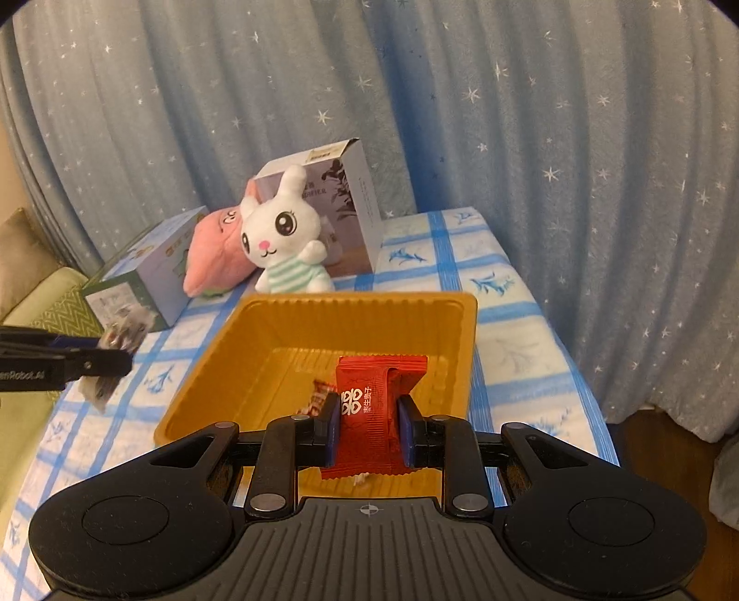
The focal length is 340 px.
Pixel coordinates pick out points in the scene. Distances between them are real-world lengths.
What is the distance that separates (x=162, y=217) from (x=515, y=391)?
38.60 inches

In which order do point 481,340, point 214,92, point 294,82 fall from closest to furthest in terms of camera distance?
point 481,340 → point 294,82 → point 214,92

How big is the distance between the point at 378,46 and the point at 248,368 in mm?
571

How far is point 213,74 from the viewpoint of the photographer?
0.547 m

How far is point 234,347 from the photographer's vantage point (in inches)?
14.63

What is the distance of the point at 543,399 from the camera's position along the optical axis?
28.5cm

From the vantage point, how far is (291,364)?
0.397m

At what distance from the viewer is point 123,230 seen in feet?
3.286

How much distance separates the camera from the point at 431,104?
53.5 cm

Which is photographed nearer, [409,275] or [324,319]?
[324,319]

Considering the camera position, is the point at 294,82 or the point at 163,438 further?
the point at 294,82

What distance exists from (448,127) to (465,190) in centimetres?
12.8

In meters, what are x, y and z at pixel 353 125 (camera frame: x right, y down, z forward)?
(-0.026, -0.343, 0.543)

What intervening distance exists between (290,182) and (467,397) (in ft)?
1.091

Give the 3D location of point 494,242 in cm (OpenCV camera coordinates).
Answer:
(19.7, -12.1, 50.6)

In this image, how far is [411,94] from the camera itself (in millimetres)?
533

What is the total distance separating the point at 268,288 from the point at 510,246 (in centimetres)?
46.1

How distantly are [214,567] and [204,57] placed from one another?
32.64 inches

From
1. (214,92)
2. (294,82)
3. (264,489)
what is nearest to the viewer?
(264,489)

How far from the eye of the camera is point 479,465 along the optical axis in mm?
70

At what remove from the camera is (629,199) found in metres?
0.462

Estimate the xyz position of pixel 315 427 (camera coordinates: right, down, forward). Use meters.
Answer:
(-0.015, 0.031, 0.097)

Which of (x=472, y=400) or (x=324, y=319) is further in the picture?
(x=324, y=319)
